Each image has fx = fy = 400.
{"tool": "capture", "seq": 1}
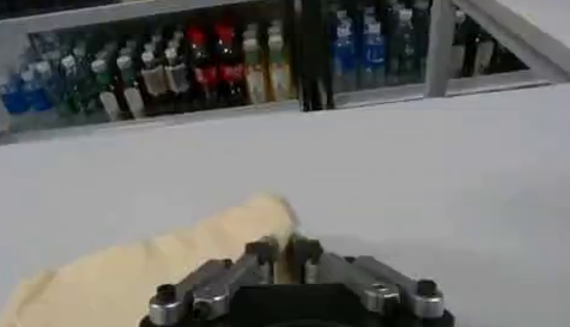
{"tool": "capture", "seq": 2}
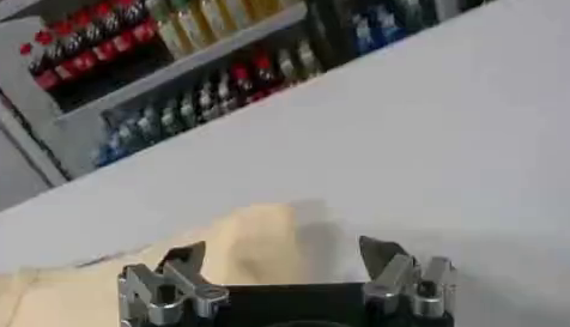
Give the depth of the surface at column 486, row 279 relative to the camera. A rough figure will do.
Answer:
20 cm.
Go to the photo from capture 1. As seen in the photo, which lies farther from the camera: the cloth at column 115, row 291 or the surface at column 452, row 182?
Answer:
The surface at column 452, row 182.
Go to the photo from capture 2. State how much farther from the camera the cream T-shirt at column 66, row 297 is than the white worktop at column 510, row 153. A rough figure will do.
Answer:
6 cm.
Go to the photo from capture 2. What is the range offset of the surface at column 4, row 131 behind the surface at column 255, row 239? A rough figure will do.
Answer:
163 cm.
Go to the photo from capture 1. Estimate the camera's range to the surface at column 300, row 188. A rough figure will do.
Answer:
27 cm.
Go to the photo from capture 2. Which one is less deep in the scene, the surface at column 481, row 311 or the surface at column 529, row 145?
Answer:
The surface at column 481, row 311.
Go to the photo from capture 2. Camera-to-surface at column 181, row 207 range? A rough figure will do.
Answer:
37 cm.
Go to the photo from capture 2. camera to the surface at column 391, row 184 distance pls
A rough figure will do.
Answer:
28 cm.
